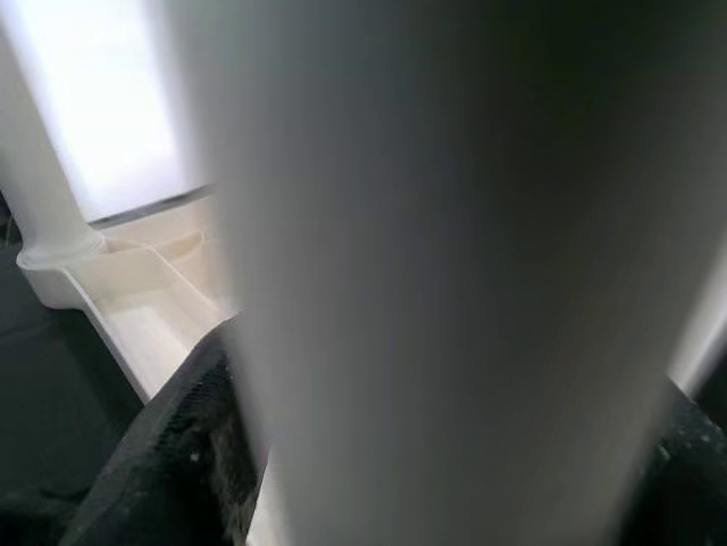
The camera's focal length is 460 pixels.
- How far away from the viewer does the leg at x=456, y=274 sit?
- 4.2 cm
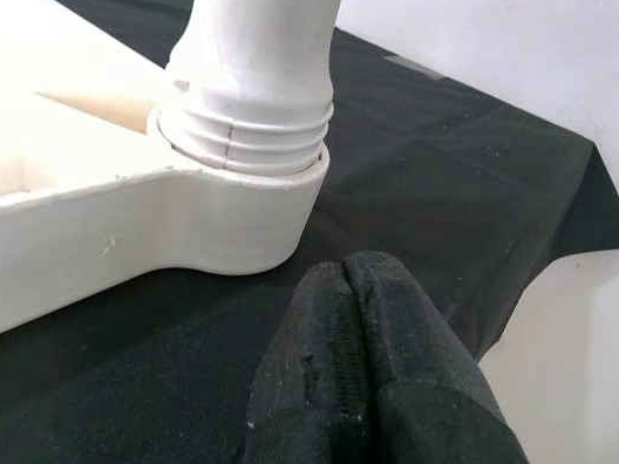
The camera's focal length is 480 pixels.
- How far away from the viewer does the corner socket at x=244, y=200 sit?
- 16.6 cm
